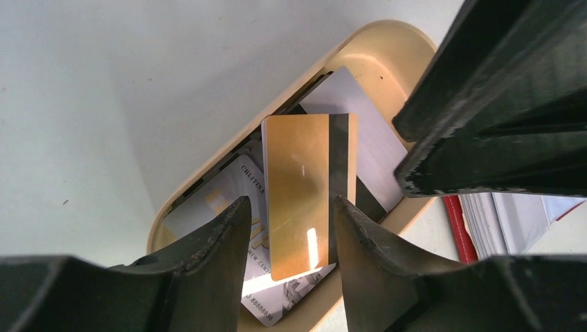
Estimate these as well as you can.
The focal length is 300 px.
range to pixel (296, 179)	15 centimeters.
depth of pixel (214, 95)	17 centimeters.
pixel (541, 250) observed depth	26 centimeters.
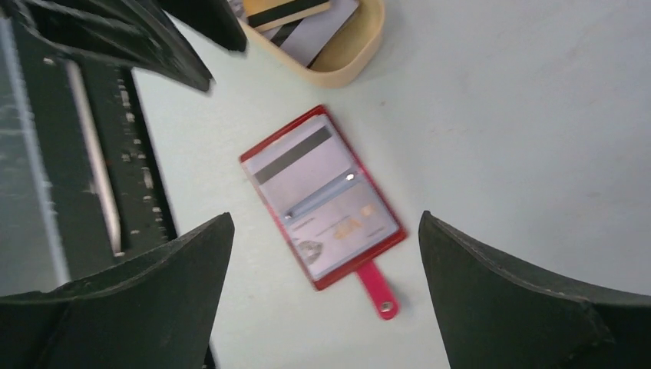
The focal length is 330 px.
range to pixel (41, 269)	36 centimeters.
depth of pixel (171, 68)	16 centimeters.
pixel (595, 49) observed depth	32 centimeters.
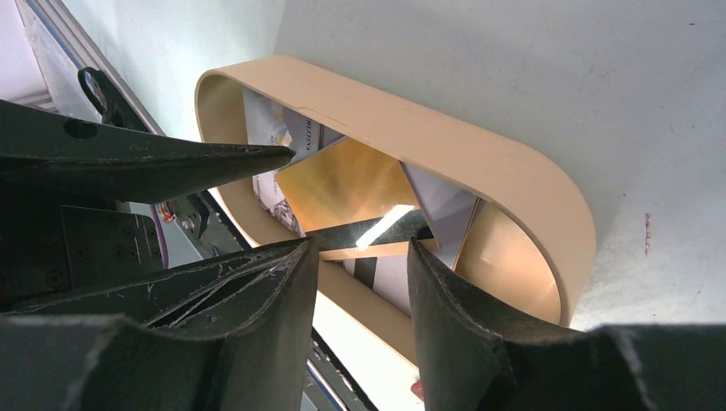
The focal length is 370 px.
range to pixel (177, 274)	13 centimeters.
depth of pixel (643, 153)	11 centimeters.
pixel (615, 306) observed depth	14 centimeters.
